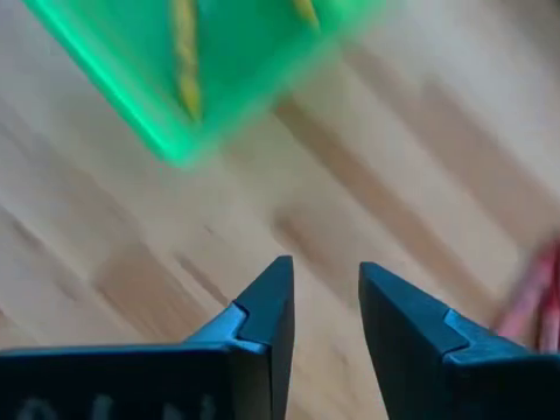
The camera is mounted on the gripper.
Depth ordering question: the point at (489,130) in front of the point at (460,341) relative to the camera?
no

How far does the point at (478,82) sit from the point at (550,180)? Answer in a sentence.
The vector from the point at (550,180) to the point at (478,82) has a length of 64mm.

Would you say the point at (550,180) lies more than 88mm from where the camera is?
yes

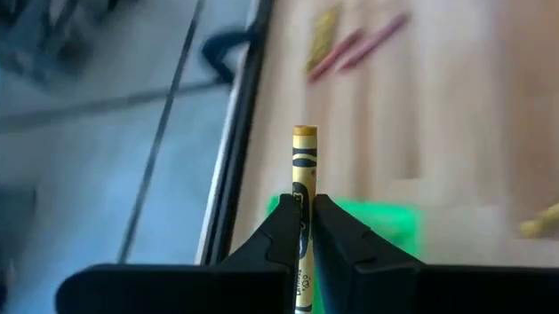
Depth ordering question: the point at (474,192) in front of the point at (159,251) relative to the camera?
yes

How far does the point at (39,265) sit from the point at (474,192)? Answer in a sentence.
The vector from the point at (474,192) to the point at (39,265) has a length of 2582mm.

Would you say the point at (167,151) lies more than 800mm from where the camera is?
yes

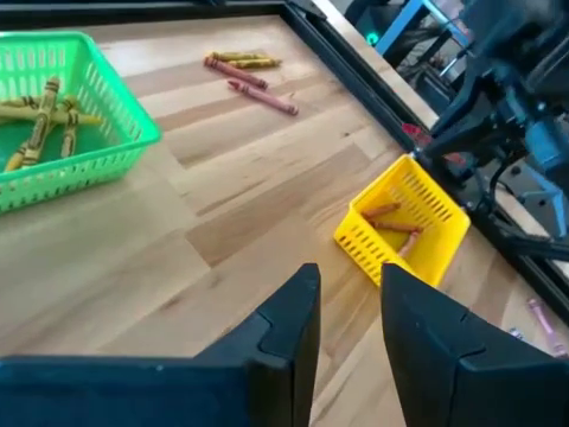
Depth ordering question: the point at (270,109) in front of the point at (518,225) relative to the camera?
yes

How far does the point at (162,187) sit from the point at (532,293)? Answer in a sentence.
The vector from the point at (532,293) to the point at (162,187) has a length of 523mm.

Would you say the point at (162,187) lies more than 240mm from where the camera is?
yes

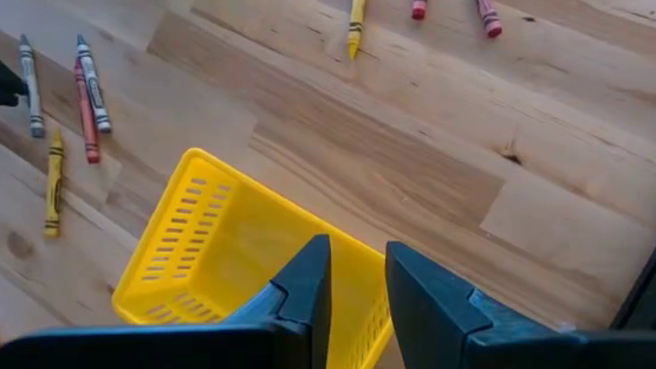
How far does the point at (440,239) sit from the point at (512,73)? Answer in a sentence.
The vector from the point at (512,73) to the point at (440,239) has a length of 114mm.

Would you say the point at (502,27) lies more than 100mm from where the camera is?
yes

